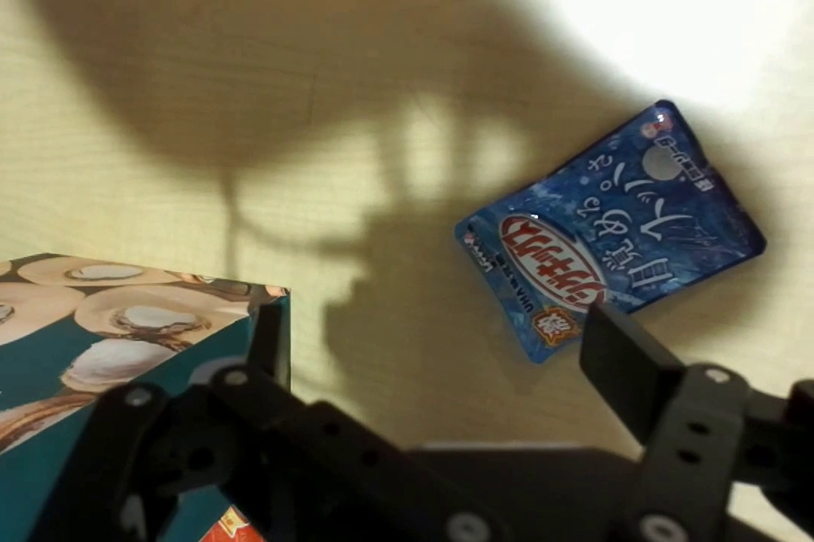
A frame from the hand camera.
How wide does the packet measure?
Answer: 8.2 cm
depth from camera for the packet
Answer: 27.6 cm
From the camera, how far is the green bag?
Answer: 19.8 cm
